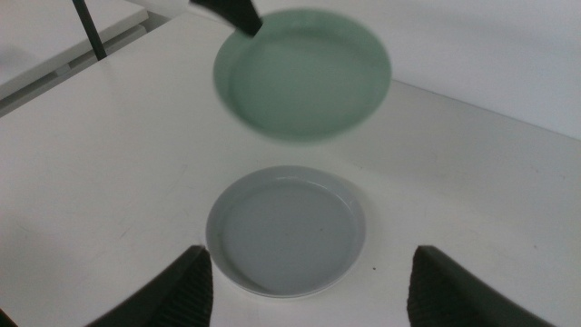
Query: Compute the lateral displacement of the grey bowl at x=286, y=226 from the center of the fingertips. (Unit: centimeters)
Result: 1.3cm to the left
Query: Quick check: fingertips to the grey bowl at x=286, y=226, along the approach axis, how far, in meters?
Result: approximately 0.334m
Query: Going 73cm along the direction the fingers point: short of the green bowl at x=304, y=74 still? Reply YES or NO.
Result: NO
